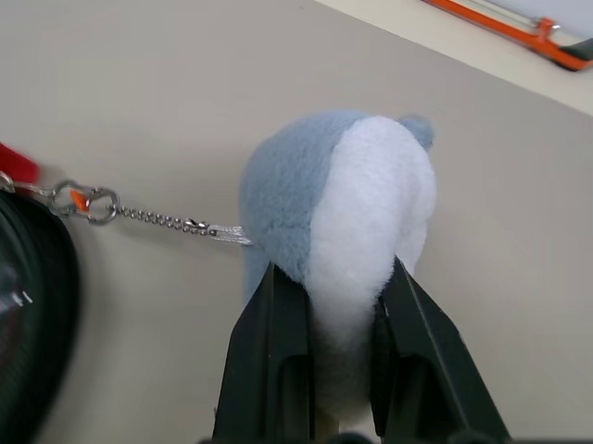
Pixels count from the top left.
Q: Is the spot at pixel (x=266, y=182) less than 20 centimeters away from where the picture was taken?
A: Yes
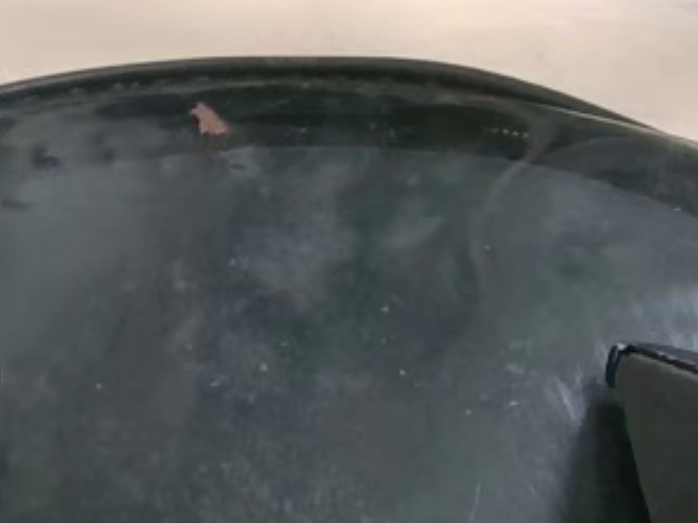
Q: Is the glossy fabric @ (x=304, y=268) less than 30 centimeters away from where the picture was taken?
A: Yes
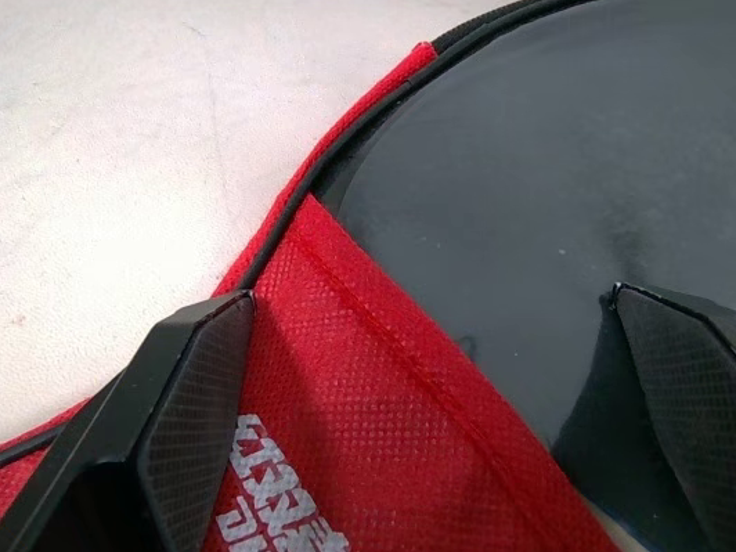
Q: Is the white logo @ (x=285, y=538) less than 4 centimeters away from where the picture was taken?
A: No
